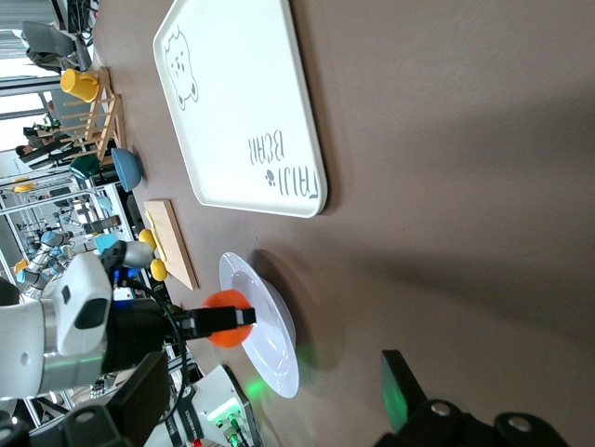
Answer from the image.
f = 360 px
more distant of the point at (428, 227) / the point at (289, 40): the point at (289, 40)
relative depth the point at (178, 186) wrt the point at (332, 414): 291 mm
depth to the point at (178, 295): 1267 mm
